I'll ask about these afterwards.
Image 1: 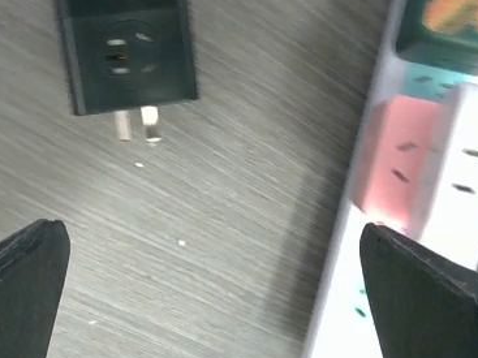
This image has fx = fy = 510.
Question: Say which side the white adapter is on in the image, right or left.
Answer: Right.

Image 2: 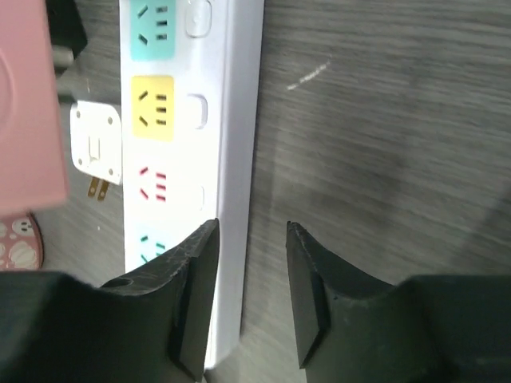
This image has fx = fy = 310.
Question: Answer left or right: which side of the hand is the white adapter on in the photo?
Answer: Left.

